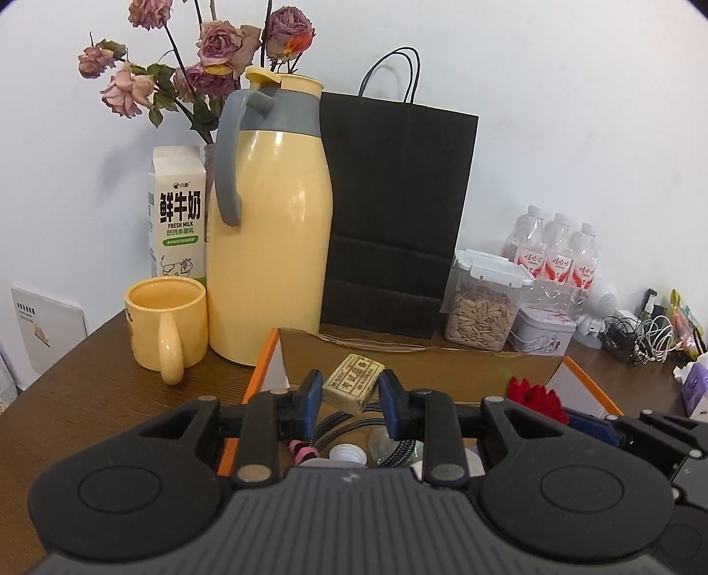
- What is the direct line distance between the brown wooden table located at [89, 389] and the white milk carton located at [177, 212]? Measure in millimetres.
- about 248 mm
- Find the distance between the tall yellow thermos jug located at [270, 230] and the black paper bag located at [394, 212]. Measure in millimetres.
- about 194 mm
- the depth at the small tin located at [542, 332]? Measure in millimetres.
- about 457 mm
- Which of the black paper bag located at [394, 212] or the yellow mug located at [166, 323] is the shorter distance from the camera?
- the yellow mug
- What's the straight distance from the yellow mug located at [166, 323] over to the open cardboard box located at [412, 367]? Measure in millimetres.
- about 242 mm
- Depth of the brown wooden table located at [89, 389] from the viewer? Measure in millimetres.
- about 251 mm
